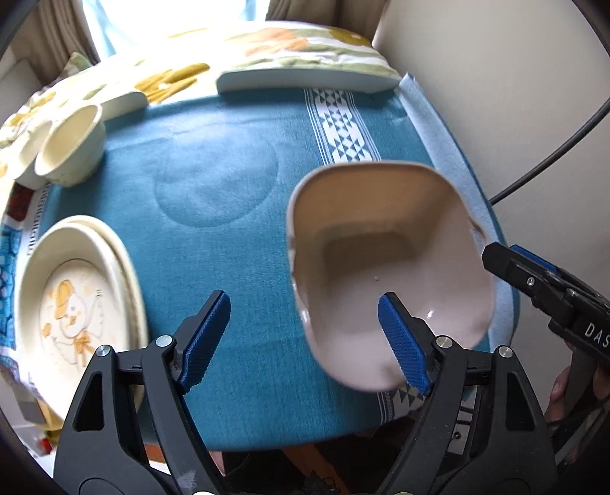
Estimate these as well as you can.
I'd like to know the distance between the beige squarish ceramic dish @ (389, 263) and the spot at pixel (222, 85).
Somewhere around 0.283 meters.
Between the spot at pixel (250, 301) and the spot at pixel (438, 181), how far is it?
About 0.176 meters apart.
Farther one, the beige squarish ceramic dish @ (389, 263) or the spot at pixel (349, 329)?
My answer is the beige squarish ceramic dish @ (389, 263).
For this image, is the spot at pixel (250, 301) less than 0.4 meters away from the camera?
yes
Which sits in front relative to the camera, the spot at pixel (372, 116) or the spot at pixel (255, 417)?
Looks like the spot at pixel (255, 417).
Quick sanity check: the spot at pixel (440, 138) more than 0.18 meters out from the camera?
yes
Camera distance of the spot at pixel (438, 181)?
Around 0.163 meters.
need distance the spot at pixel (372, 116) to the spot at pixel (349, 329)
About 0.244 meters, straight-line.
